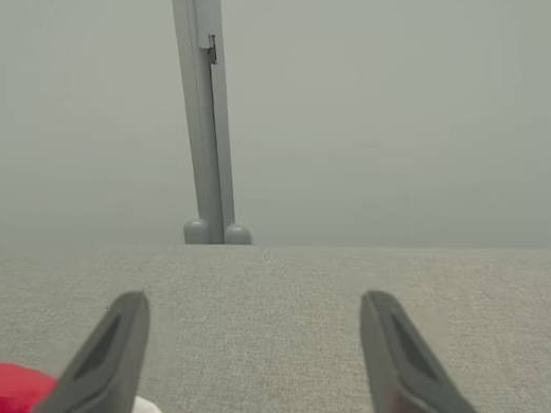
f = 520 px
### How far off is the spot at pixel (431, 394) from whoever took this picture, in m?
0.079 metres

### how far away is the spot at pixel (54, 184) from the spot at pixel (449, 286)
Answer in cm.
62.2 centimetres

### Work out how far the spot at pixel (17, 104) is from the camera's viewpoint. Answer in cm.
73.9 centimetres

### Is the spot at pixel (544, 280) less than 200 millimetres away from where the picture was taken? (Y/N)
N

